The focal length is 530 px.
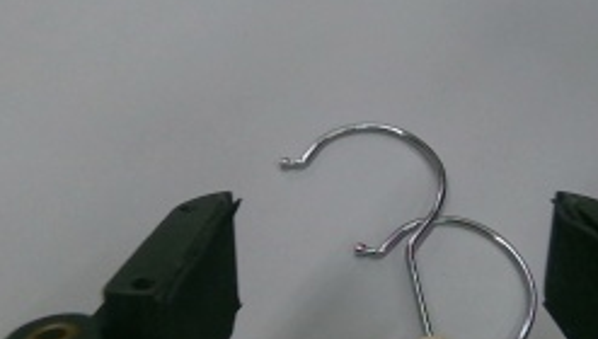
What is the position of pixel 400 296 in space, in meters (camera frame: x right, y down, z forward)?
(0.029, 0.037, 0.148)

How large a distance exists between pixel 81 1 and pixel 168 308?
7.69 inches

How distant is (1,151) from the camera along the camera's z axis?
18.1 centimetres

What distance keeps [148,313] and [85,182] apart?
0.389ft

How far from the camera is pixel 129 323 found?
67mm

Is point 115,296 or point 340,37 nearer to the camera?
point 115,296

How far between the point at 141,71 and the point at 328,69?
6.9 cm

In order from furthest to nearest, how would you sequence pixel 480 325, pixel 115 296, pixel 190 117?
pixel 190 117
pixel 480 325
pixel 115 296

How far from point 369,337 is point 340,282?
0.060ft

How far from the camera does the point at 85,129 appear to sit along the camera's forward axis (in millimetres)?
186

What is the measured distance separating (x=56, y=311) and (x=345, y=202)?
89mm

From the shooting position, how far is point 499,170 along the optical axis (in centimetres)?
17.3

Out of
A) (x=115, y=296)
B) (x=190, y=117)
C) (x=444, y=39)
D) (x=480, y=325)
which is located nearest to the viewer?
(x=115, y=296)

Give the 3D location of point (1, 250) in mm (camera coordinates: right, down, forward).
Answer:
(-87, 24, 160)

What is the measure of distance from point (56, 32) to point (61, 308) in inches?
4.59

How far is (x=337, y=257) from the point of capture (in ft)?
0.511

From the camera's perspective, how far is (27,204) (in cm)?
16.9

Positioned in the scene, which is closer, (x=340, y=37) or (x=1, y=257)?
(x=1, y=257)

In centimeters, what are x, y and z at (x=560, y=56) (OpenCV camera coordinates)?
(10.4, -4.5, 20.3)

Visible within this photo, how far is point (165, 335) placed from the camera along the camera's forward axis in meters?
0.067

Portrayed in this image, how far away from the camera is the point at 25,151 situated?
0.181 metres

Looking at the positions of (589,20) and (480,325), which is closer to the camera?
(480,325)

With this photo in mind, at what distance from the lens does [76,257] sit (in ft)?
0.518
